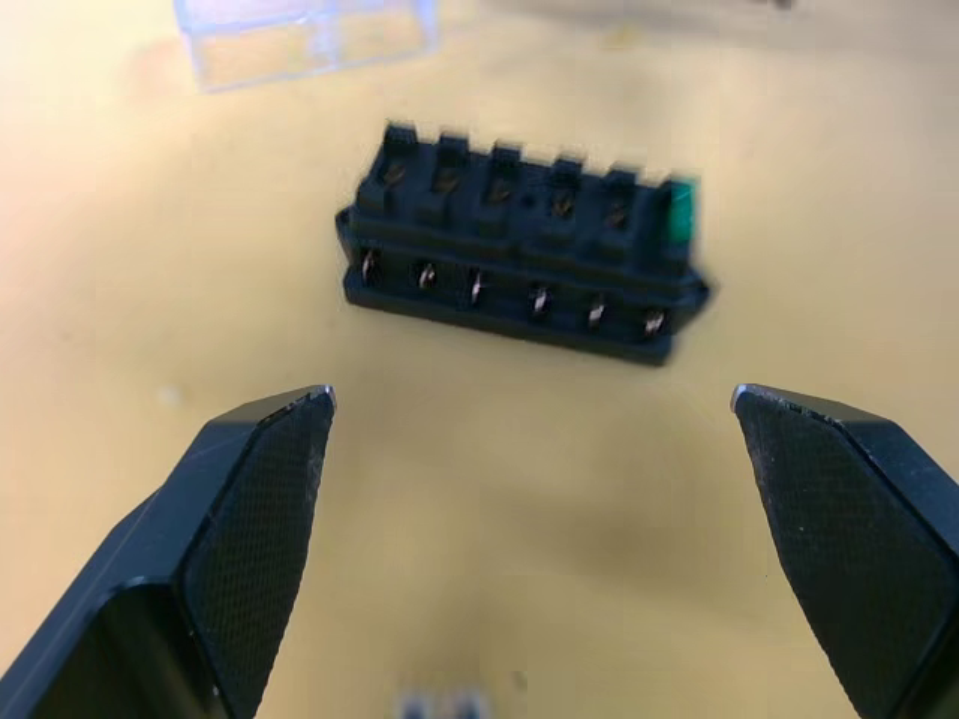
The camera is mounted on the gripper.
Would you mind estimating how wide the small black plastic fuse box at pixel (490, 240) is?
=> Around 4.8 centimetres, I'd say.
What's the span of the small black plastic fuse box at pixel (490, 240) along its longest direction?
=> Around 9.4 centimetres long.
